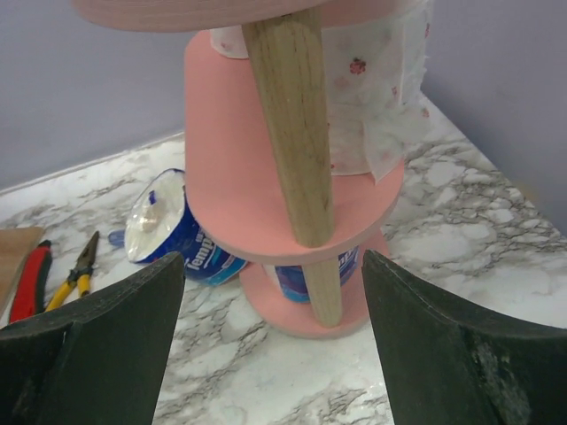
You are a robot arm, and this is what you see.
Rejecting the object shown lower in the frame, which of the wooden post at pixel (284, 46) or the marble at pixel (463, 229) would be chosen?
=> the wooden post
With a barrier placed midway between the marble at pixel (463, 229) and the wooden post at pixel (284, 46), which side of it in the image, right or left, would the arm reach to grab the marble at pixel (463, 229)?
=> right
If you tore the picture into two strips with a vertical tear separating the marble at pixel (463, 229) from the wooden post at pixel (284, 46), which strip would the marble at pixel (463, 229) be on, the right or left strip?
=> right
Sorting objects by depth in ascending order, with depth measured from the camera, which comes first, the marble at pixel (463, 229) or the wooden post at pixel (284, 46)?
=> the wooden post
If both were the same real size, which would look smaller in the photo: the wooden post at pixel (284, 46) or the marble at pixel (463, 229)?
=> the marble
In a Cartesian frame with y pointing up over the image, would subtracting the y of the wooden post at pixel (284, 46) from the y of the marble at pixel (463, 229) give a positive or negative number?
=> negative
